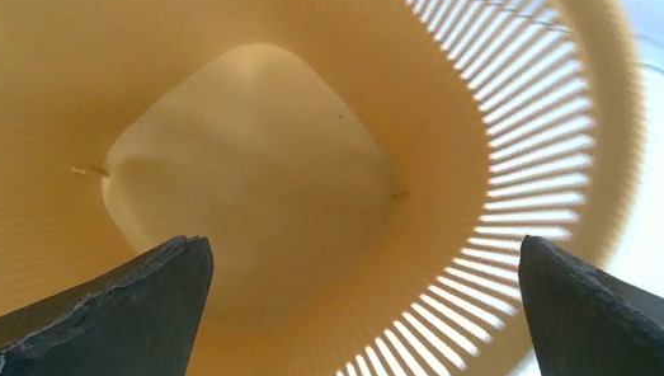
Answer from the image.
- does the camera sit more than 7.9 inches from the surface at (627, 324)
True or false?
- false
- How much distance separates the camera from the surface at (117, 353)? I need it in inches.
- Close to 3.9 inches.
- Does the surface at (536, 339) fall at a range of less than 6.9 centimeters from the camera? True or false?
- false
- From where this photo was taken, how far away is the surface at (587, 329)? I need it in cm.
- The depth is 10.2 centimeters.
